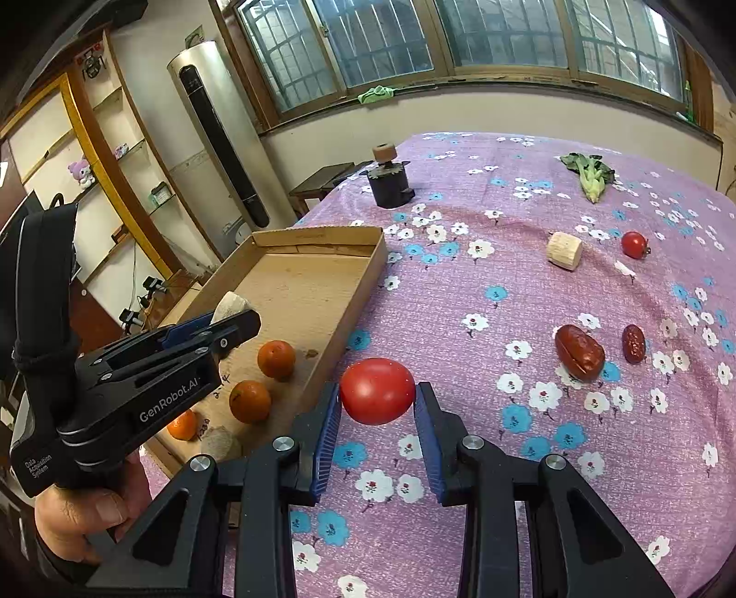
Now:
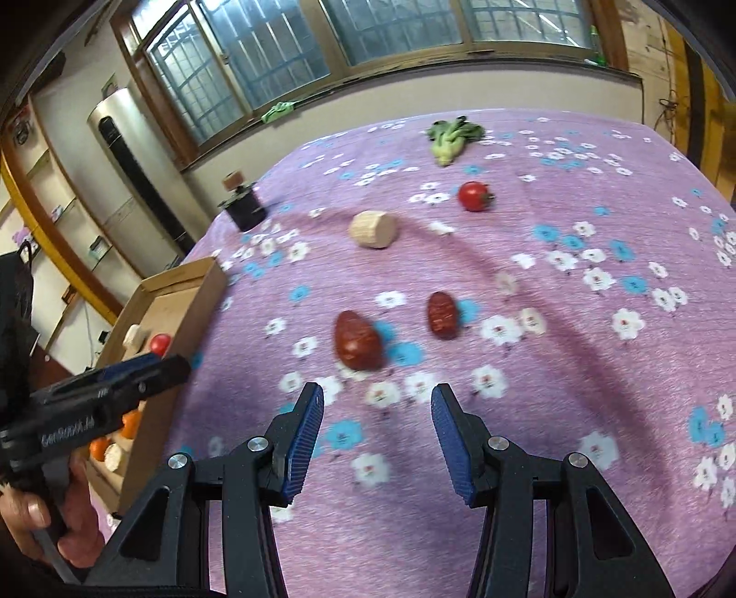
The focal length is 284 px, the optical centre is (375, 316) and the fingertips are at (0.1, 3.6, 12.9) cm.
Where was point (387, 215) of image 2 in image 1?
[581, 243]
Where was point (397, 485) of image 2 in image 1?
[609, 477]
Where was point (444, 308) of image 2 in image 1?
[639, 339]
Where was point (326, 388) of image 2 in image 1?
[549, 392]
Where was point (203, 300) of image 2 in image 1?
[371, 273]
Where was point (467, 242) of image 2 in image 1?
[644, 287]
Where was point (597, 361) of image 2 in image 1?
[714, 396]
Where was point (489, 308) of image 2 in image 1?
[655, 344]
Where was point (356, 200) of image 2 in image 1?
[521, 212]
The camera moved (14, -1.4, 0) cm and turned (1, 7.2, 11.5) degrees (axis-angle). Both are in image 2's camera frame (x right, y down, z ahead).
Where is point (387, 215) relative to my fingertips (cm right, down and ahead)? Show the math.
Match in image 1: (581, 243)
Lens distortion: too large to triangulate
Depth ≈ 23.2 cm
Right of the camera ≈ 1.0 cm
Down from the camera ≈ -8.6 cm
From the fingertips = (right, down, depth) − fingertips = (1.0, -8.6, 23.2) − (0.1, 3.6, 12.9) = (0.9, -12.2, 10.3) cm
Would the fingertips close on that exact spot? no
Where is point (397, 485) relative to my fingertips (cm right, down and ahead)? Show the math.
Match in image 1: (609, 477)
Lens distortion: too large to triangulate
Depth ≈ 12.8 cm
Right of the camera ≈ 1.1 cm
Down from the camera ≈ 8.8 cm
From the fingertips = (right, down, depth) − fingertips = (1.1, 8.8, 12.8) − (0.1, 3.6, 12.9) = (1.0, 5.2, -0.1) cm
Would the fingertips close on that exact spot? no
